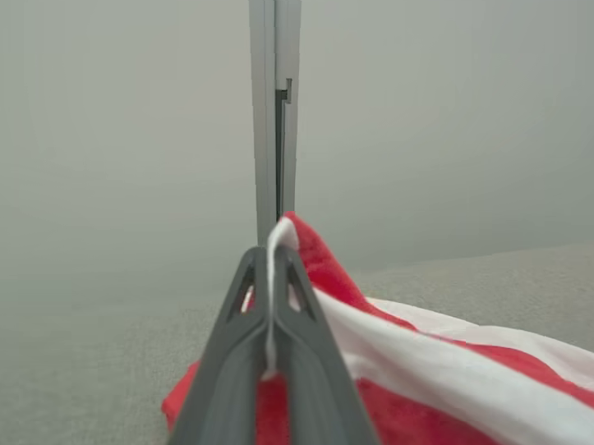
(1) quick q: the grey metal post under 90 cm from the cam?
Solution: yes
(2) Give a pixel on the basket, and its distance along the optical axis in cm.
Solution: I don't see the basket anywhere in the frame.
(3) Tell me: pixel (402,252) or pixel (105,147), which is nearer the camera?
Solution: pixel (105,147)
